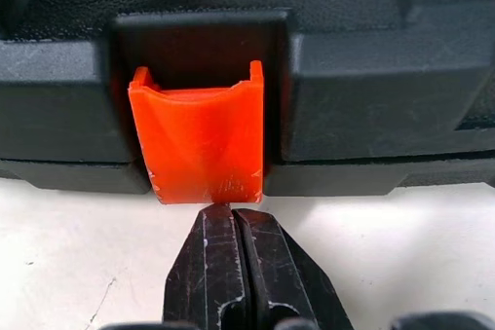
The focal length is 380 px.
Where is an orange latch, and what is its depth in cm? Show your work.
Pixel: (201, 134)
Edges: (139, 135), (262, 131)
Apparent size = √((262 - 139)² + (135 - 131)²) = 123 px
True size ≈ 2.4 cm
Depth = focal length · true size / apparent size = 380 · 2.4 / 123 = 7.4 cm
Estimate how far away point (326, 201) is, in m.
0.111
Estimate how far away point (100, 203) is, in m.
0.123
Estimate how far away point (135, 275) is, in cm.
11.1
